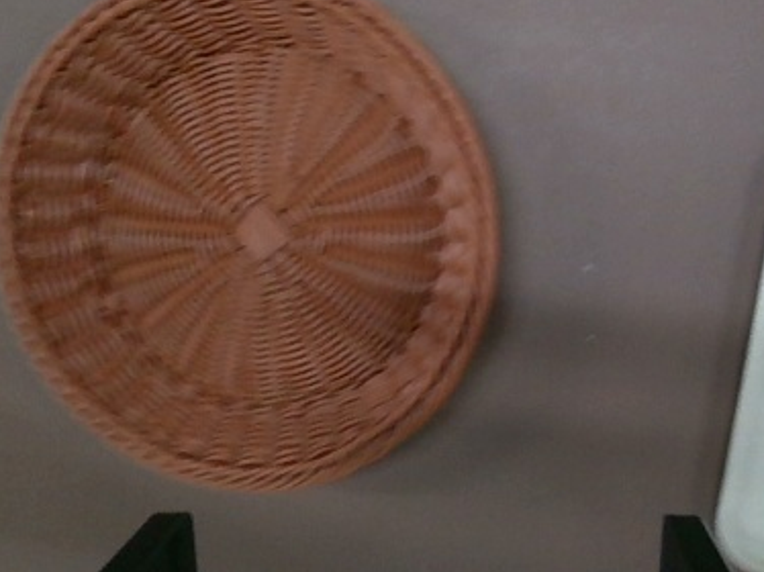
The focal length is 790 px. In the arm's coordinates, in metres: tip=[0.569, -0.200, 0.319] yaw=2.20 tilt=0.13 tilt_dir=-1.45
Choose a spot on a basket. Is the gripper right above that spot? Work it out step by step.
Basket: at (246, 209)
Going straight down, the gripper lands at: (529, 303)
Gap right in the image ≈ -0.167 m
Gap up in the image ≈ 0.059 m
Image right, in the arm's axes = (cos(yaw), sin(yaw)) = (cos(2.20), sin(2.20)) = (-0.589, 0.808)
Image up, in the arm's axes = (-sin(yaw), cos(yaw)) = (-0.808, -0.589)
Move = gap right · image right + gap up · image up = -0.167 · (-0.589, 0.808) + 0.059 · (-0.808, -0.589) = (0.051, -0.170) m
Target = tip + move = (0.569, -0.200) + (0.051, -0.170) = (0.620, -0.370) m
Distance to move = √(0.051² + (-0.170)²) = 0.177 m
Lined up (within 0.02 m)? 0.177 ≥ 0.02, so no
